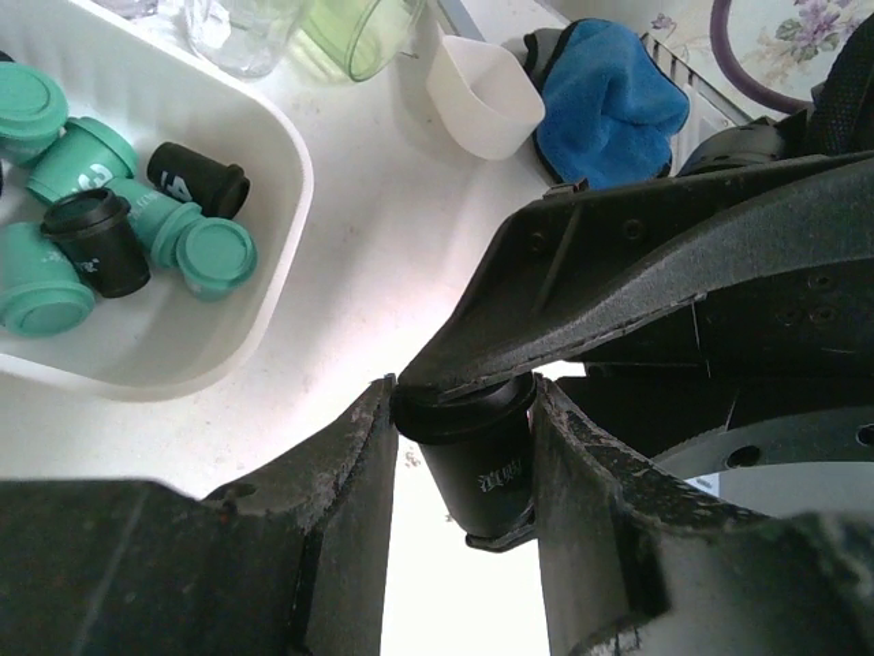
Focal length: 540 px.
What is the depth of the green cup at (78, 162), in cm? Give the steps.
Actual span ≈ 3.3 cm
Edge pixels: (66, 123), (87, 188)
Span in the image = √((87 − 66)² + (188 − 123)²) = 68 px
Distance = focal length × actual span / span in the image = 540 × 3.3 / 68 = 26.2 cm
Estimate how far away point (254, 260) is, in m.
0.262
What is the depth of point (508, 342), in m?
0.121
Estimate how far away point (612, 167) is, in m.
0.462
